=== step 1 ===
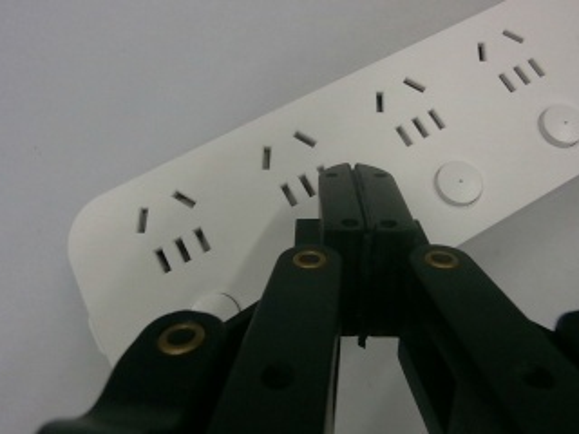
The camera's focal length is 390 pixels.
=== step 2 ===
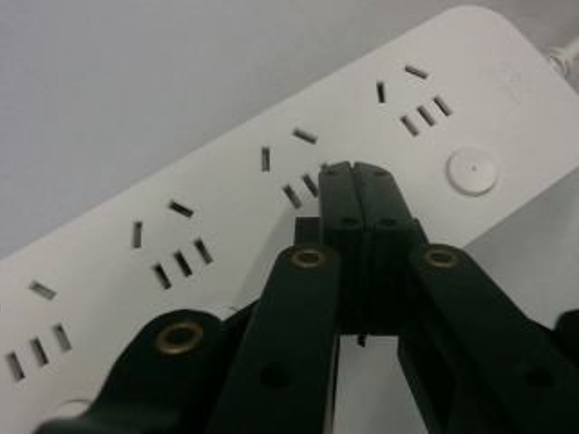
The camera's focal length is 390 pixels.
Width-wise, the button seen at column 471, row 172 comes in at 15 mm.
